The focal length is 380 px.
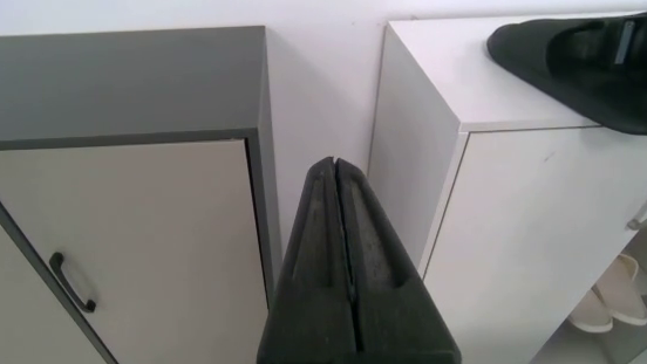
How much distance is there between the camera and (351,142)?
26.00 inches

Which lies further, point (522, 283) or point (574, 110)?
point (522, 283)

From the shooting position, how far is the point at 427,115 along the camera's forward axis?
1.325ft

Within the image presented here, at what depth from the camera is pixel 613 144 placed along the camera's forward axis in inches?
14.24

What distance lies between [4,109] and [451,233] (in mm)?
452

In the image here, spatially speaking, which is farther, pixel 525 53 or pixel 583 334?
pixel 583 334

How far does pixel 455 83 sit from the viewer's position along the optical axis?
384mm

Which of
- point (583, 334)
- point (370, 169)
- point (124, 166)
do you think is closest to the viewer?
point (124, 166)

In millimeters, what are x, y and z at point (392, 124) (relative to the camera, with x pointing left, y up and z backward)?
(-91, 78, -534)

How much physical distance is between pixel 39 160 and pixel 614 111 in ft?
1.551

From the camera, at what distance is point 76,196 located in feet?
1.117

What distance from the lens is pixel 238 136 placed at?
0.318 m

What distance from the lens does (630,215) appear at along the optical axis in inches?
17.12

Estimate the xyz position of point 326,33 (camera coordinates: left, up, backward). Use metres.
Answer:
(-0.003, 0.204, -0.537)

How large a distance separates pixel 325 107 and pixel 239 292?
31.0cm

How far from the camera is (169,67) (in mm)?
411

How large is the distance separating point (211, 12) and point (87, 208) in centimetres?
29.7

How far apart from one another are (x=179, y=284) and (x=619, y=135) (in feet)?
1.512

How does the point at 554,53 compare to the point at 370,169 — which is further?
the point at 370,169

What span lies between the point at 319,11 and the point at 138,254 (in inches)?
14.74

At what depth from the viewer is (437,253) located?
43.9 cm

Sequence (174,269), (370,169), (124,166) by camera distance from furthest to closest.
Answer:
(370,169) → (174,269) → (124,166)

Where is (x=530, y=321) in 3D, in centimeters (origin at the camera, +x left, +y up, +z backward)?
(-30.2, -20.4, -58.3)
